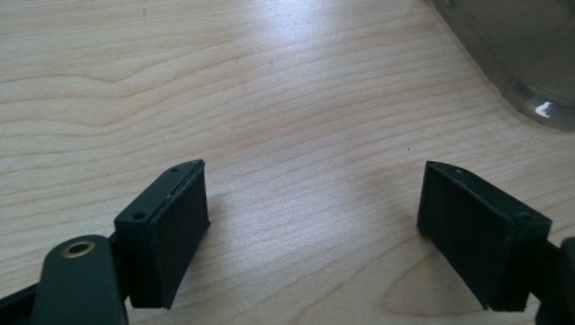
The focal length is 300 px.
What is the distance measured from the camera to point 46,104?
12.8 cm

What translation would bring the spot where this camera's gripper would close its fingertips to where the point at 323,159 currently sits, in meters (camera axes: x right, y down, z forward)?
(0.005, -0.009, 0.003)

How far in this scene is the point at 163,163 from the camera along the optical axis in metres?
0.12

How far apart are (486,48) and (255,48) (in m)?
0.11

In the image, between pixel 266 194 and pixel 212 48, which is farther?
pixel 212 48

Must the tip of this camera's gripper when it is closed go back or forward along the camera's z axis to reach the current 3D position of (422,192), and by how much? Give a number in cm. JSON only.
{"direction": "back", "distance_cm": 2.6}

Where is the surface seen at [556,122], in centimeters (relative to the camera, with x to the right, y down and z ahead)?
(11.3, -1.7, 12.3)

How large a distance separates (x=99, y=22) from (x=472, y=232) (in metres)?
0.19

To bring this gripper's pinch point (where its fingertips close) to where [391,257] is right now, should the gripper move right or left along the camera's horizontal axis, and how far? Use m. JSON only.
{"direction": "right", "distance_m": 0.025}

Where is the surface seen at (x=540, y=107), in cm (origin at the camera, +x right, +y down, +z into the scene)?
(10.7, -2.3, 12.4)

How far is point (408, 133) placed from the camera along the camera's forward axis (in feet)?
0.40

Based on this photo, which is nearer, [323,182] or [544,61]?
[323,182]

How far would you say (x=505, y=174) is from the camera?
0.372 feet

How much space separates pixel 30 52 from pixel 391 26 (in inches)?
7.18

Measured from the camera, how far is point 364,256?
0.323ft

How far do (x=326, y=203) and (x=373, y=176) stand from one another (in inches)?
0.86

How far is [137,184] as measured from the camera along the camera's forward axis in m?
0.11

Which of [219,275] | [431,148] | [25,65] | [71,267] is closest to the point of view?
[71,267]

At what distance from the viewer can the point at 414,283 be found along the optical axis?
9.4 cm

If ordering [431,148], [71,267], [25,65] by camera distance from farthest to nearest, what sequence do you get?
[25,65], [431,148], [71,267]

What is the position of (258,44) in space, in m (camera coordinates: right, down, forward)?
(-0.015, -0.060, 0.147)

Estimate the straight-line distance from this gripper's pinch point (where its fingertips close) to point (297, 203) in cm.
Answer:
1.1

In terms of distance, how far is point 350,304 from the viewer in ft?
0.30

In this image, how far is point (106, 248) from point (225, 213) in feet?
0.15

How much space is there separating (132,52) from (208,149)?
72 mm

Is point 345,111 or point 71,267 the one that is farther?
point 345,111

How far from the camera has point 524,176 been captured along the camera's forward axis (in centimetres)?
11.3
